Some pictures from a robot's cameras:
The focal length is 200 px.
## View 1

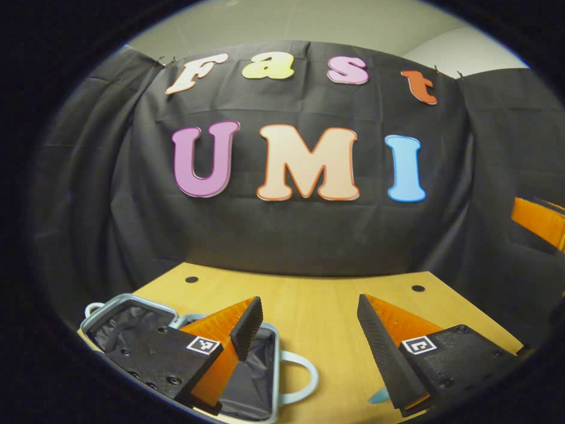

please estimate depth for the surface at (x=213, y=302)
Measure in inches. The surface at (x=213, y=302) appears at a camera distance of 19.8 inches.
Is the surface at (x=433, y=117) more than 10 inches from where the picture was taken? yep
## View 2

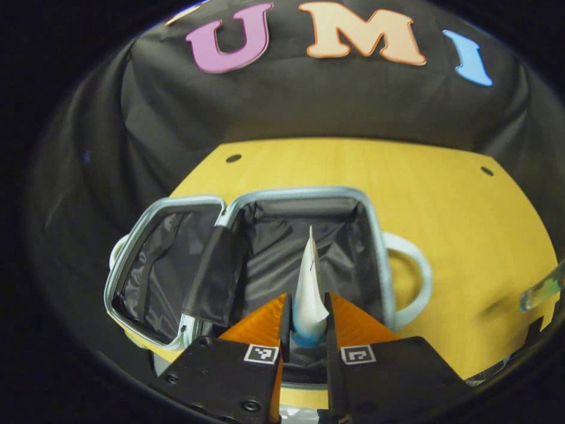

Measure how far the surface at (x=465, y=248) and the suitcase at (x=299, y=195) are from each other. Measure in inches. From the surface at (x=465, y=248) to the suitcase at (x=299, y=195) it is 13.3 inches.
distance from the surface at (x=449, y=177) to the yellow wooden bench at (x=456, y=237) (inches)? distance from the surface at (x=449, y=177) to the yellow wooden bench at (x=456, y=237) is roughly 9.5 inches
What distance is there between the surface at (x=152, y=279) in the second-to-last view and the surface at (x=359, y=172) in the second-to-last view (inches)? The vector from the surface at (x=152, y=279) in the second-to-last view to the surface at (x=359, y=172) in the second-to-last view has a length of 45.2 inches.
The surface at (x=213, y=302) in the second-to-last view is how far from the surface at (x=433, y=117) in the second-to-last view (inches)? From the surface at (x=433, y=117) in the second-to-last view to the surface at (x=213, y=302) in the second-to-last view it is 46.7 inches.
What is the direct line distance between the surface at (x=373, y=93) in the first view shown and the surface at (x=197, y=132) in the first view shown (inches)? The Euclidean distance from the surface at (x=373, y=93) in the first view shown to the surface at (x=197, y=132) in the first view shown measures 28.8 inches.
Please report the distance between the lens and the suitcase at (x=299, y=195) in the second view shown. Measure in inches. The suitcase at (x=299, y=195) in the second view shown appears at a camera distance of 12.1 inches.
